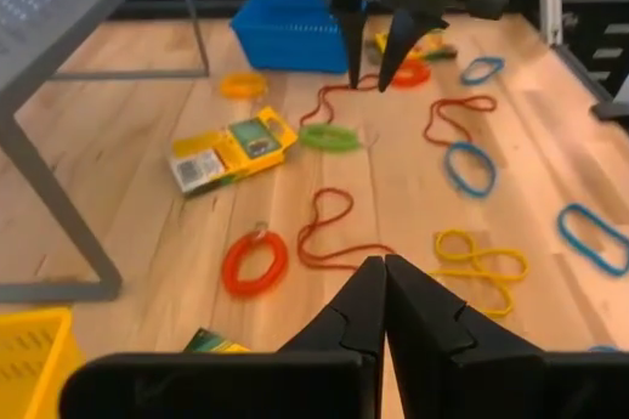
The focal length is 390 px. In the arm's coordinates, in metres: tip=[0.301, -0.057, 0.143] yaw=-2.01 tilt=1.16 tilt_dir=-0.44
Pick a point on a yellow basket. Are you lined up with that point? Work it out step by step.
Yellow basket: pixel (21, 354)
Going straight down, the gripper lands: below the picture
Gap right in the picture ≈ -0.198 m
Gap up in the picture ≈ 0.036 m
Picture right, in the arm's axes = (cos(yaw), sin(yaw)) = (cos(-2.01), sin(-2.01)) = (-0.425, -0.905)
Picture up, in the arm's axes = (-sin(yaw), cos(yaw)) = (0.905, -0.425)
Move = gap right × picture right + gap up × picture up = -0.198 × (-0.425, -0.905) + 0.036 × (0.905, -0.425) = (0.117, 0.164) m
Target = tip + move = (0.301, -0.057) + (0.117, 0.164) = (0.418, 0.107) m
Length of the move = √(0.117² + 0.164²) = 0.201 m
Lined up (within 0.02 m)? 0.201 ≥ 0.02, so no
